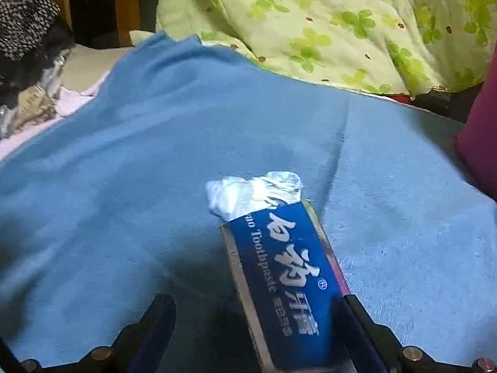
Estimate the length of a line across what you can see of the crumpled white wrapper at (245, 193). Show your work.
Physical size ~ 7.6 cm
Endpoints: (208, 204), (300, 179)
Apparent size = sqrt((300 - 208)**2 + (204 - 179)**2) = 95 px
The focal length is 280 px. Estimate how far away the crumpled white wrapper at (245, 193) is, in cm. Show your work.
Distance = focal length * physical size / apparent size = 280 * 7.6 / 95 = 22.4 cm
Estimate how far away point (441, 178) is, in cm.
27.7
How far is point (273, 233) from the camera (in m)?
0.128
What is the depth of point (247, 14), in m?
0.581
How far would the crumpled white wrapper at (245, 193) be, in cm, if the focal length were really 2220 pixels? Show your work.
Distance = focal length * physical size / apparent size = 2220 * 7.6 / 95 = 177.6 cm
